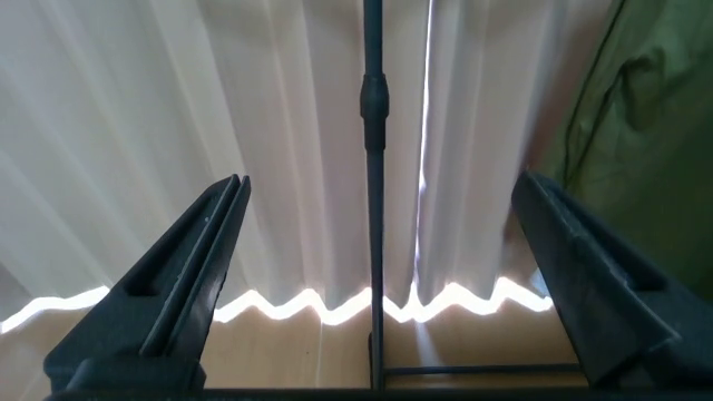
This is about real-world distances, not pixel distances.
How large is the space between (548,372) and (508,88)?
2.449ft

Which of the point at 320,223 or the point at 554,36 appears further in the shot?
the point at 320,223

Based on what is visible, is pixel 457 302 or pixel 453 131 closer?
pixel 453 131

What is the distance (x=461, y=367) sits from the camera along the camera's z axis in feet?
3.14

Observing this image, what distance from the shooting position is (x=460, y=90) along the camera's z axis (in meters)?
0.65

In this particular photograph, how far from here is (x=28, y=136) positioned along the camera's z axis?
2.479 feet

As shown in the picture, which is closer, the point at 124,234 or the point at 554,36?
the point at 554,36

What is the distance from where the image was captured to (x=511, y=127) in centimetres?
68.3

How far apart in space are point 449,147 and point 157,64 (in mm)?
569

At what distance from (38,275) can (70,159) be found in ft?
1.80

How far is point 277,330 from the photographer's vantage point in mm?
1074

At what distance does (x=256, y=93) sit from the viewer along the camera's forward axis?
26.56 inches

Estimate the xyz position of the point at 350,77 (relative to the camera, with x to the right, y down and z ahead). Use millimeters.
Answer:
(-5, -227, 652)

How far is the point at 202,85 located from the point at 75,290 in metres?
0.90

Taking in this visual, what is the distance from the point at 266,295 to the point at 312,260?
0.24 meters

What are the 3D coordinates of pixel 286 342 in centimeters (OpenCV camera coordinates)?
(-19.2, 40.5, 104.2)

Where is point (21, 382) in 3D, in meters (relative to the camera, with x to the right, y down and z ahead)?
(-0.960, 0.521, 1.037)

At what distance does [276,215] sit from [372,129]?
1.645 feet

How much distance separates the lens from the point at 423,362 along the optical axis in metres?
0.97

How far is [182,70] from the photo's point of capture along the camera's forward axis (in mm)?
651

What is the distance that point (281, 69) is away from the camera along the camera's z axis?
64.1cm
